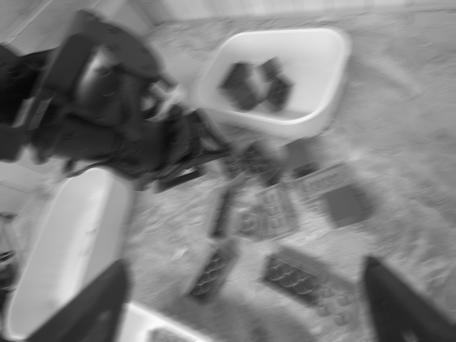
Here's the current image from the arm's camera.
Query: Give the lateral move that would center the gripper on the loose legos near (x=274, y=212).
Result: 46 millimetres to the right
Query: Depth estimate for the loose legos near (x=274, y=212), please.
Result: 316 millimetres
